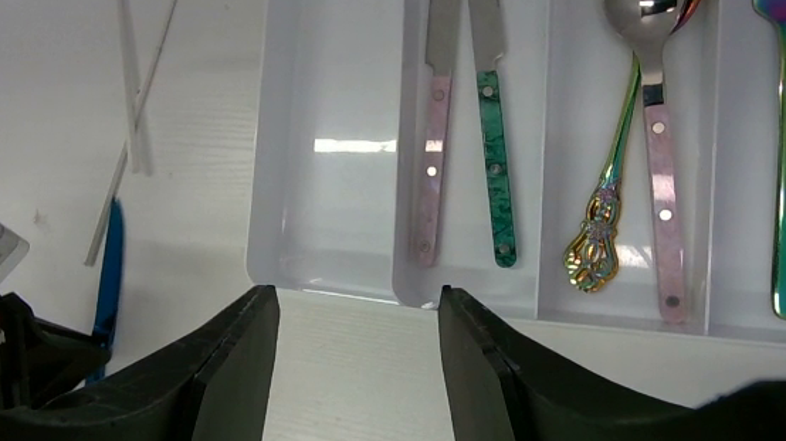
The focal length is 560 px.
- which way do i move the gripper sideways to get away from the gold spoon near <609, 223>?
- left
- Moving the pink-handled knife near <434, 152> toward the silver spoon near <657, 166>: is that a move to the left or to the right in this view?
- right
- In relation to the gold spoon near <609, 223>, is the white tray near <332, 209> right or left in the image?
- left
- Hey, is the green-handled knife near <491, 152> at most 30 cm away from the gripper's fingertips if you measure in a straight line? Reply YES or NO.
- YES
